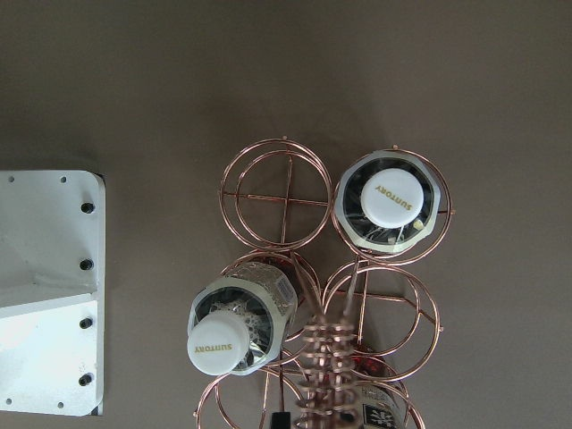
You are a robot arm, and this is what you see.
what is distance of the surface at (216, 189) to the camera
438 mm
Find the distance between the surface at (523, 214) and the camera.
410 mm
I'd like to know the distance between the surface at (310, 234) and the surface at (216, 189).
111 mm
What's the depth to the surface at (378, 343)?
423 mm
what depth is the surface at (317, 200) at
428 mm
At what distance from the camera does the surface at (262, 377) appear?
433 mm
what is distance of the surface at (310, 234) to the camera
411 mm
